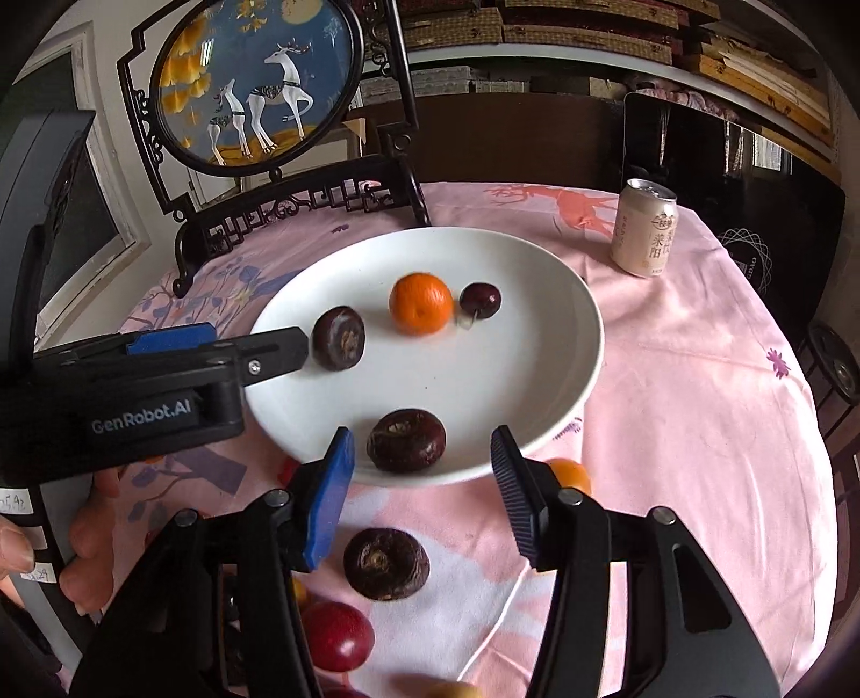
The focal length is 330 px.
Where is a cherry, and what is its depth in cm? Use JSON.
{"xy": [480, 299], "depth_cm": 24.0}
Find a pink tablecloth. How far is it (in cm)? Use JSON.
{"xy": [699, 430], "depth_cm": 15.8}
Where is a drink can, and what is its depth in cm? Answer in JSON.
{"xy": [644, 228], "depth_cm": 24.5}
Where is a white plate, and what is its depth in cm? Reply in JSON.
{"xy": [538, 387], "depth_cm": 19.7}
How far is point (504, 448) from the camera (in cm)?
10.1
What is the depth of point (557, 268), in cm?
24.8
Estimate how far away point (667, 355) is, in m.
0.202
